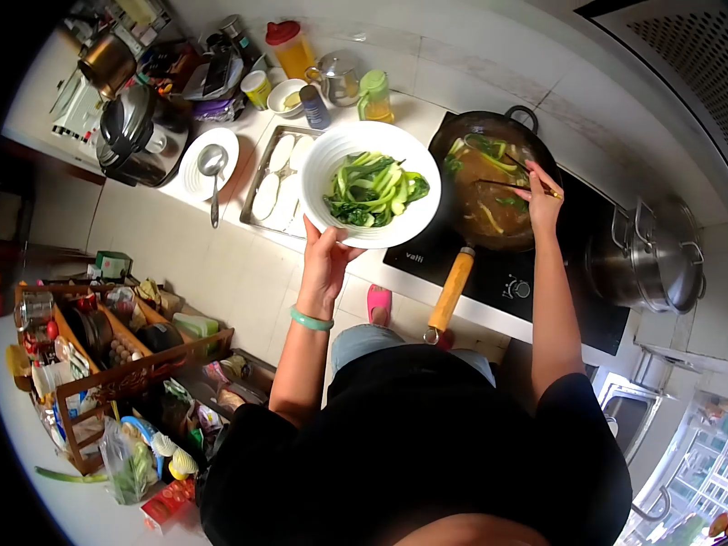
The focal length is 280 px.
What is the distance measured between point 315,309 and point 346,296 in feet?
3.589

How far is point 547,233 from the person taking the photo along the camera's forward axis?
39.0 cm

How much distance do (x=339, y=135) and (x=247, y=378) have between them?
128.7cm

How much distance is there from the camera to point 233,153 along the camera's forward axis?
0.645 m

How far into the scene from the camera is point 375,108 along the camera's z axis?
0.588 metres

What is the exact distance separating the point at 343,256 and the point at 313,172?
13.5cm

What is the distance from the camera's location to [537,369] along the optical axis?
34.2 centimetres

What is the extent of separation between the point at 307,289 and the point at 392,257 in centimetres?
31.6

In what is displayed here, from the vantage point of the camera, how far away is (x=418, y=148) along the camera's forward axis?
1.351 feet

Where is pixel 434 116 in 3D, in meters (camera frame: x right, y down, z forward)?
(0.178, -0.428, 0.656)

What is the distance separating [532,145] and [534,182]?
0.181m

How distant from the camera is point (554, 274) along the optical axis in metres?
0.374

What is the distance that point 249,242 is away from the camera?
1.466 meters

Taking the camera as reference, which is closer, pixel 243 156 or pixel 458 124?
pixel 458 124

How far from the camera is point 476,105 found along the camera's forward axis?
0.628 meters

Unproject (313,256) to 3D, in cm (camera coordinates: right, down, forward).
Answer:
(-6.7, -2.2, 36.6)

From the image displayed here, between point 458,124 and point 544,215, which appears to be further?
point 458,124

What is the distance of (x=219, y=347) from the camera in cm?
136.3

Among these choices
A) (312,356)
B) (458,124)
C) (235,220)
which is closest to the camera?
(312,356)

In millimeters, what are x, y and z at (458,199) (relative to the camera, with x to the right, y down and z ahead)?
(200, -160, 559)

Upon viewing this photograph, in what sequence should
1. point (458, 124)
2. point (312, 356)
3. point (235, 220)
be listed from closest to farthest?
1. point (312, 356)
2. point (458, 124)
3. point (235, 220)

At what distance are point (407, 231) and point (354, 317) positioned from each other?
1116 mm

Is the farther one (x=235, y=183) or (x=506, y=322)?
(x=235, y=183)
